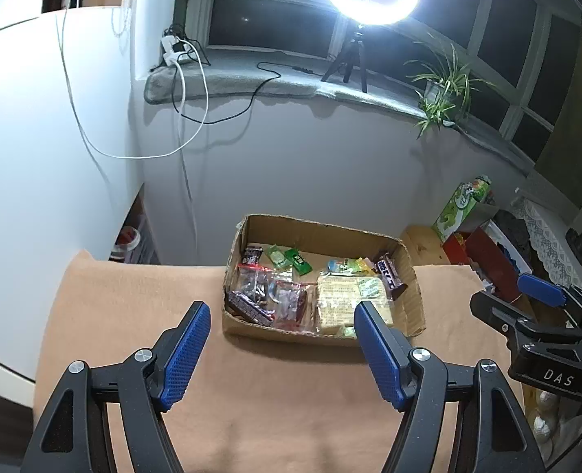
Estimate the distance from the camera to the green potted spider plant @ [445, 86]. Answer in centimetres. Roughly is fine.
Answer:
Depth: 50 cm.
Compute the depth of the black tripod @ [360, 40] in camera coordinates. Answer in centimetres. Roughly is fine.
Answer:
Close to 50 cm.
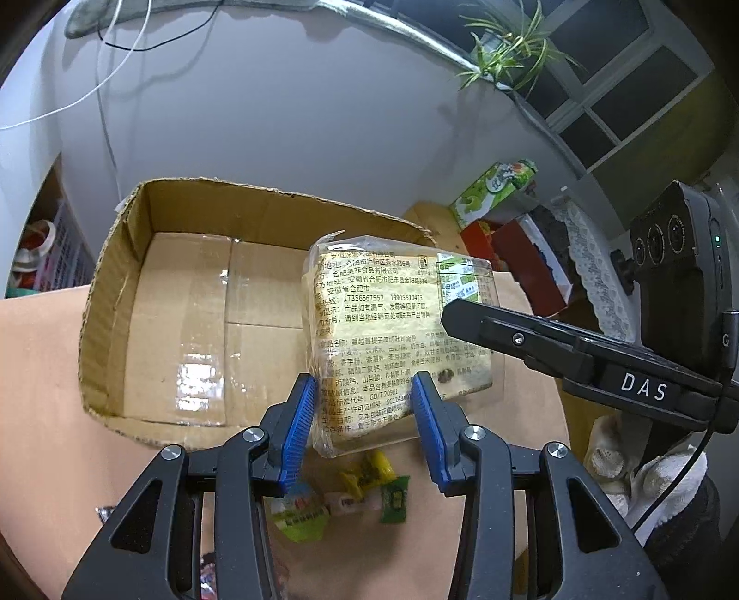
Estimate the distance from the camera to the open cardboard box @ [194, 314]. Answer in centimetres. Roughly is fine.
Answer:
Depth: 18 cm.
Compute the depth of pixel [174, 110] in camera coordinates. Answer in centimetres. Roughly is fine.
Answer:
Close to 33 cm.
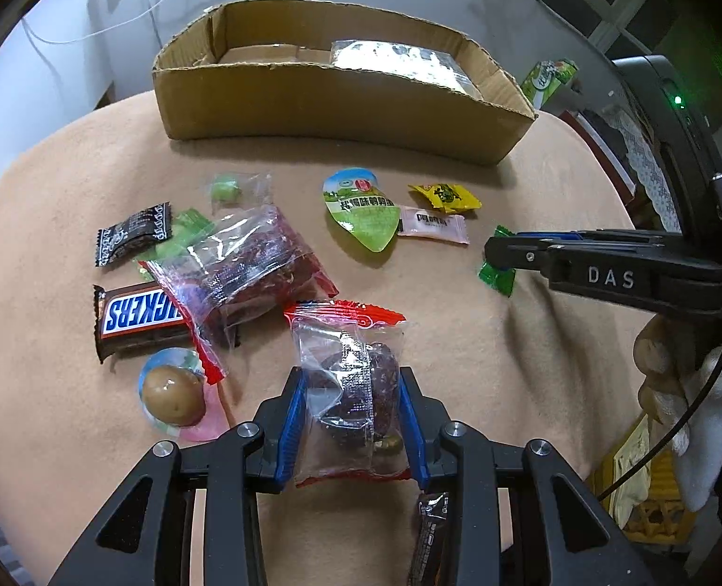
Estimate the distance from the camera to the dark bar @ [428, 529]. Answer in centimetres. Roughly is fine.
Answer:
Depth: 10 cm.
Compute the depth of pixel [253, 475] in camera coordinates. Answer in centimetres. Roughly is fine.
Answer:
Close to 6 cm.
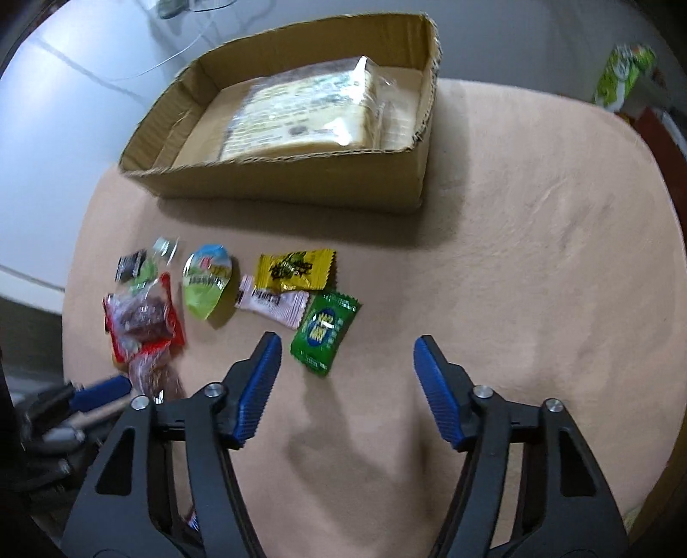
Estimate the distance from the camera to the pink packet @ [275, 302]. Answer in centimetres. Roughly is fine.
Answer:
Depth: 15 cm.
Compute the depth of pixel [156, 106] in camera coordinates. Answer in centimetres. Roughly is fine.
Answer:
Close to 18 cm.
